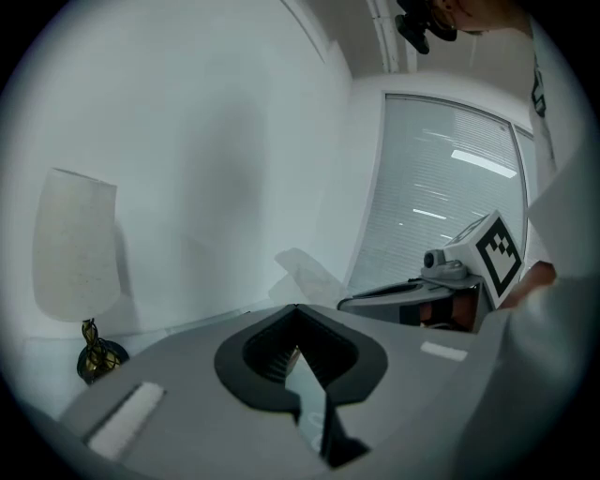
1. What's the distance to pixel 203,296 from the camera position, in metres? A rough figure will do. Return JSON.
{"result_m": 0.38}
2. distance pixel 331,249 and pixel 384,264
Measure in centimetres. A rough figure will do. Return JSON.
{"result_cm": 32}
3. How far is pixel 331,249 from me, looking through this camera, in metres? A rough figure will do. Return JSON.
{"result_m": 0.84}
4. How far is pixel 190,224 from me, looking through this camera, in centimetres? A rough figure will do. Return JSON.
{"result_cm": 30}
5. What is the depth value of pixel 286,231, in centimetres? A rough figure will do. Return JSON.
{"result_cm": 65}
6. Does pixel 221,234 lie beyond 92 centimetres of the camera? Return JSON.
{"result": false}
